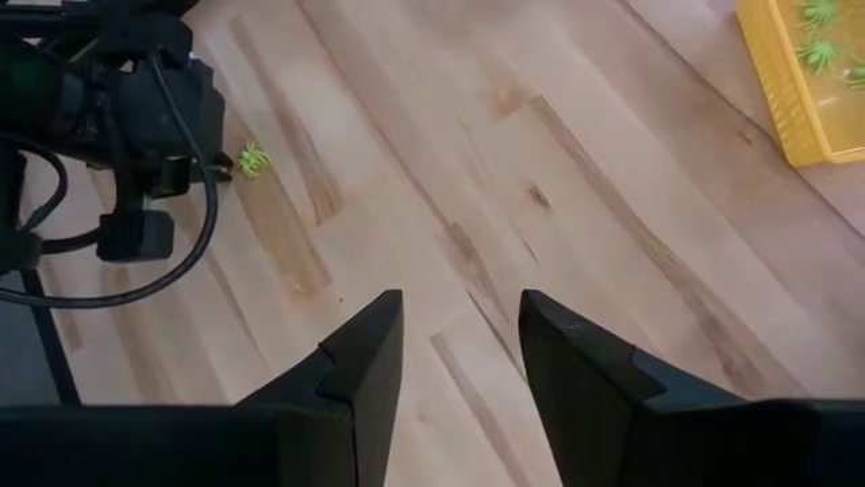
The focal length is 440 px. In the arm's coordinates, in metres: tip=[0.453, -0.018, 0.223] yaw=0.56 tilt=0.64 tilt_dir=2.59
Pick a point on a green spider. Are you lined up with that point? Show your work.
Green spider: at (253, 161)
Spot straight below the gripper: (542, 329)
Offset right in the picture ≈ -0.244 m
Offset up in the picture ≈ 0.147 m
Picture right, in the arm's axes = (cos(yaw), sin(yaw)) = (cos(0.56), sin(0.56)) = (0.847, 0.531)
Picture up, in the arm's axes = (-sin(yaw), cos(yaw)) = (-0.531, 0.847)
Move = offset right × picture right + offset up × picture up = -0.244 × (0.847, 0.531) + 0.147 × (-0.531, 0.847) = (-0.285, -0.005) m
Goal = tip + move = (0.453, -0.018) + (-0.285, -0.005) = (0.168, -0.023) m
Distance to move = √((-0.285)² + (-0.005)²) = 0.285 m
Lined up (within 0.02 m)? 0.285 ≥ 0.02, so no
